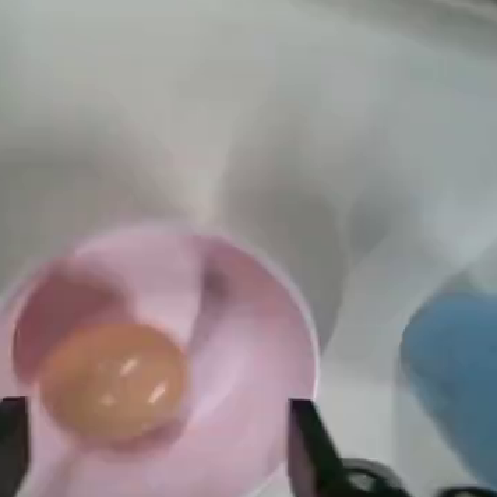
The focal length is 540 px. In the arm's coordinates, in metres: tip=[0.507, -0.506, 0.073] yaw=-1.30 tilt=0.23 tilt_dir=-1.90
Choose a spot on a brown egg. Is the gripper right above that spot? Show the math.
Brown egg: pixel (113, 381)
Spot straight below the gripper: (142, 335)
Gap right in the image: about -0.012 m
Gap up in the image: about -0.013 m
Image right, in the arm's axes = (cos(yaw), sin(yaw)) = (cos(-1.30), sin(-1.30)) = (0.267, -0.964)
Image up, in the arm's axes = (-sin(yaw), cos(yaw)) = (0.964, 0.267)
Move = gap right * image right + gap up * image up = -0.012 * (0.267, -0.964) + (-0.013) * (0.964, 0.267) = (-0.016, 0.008) m
Target = tip + move = (0.507, -0.506) + (-0.016, 0.008) = (0.491, -0.498) m
Length of the move = sqrt((-0.016)^2 + 0.008^2) = 0.018 m
Lined up (within 0.02 m)? 0.018 < 0.02, so yes
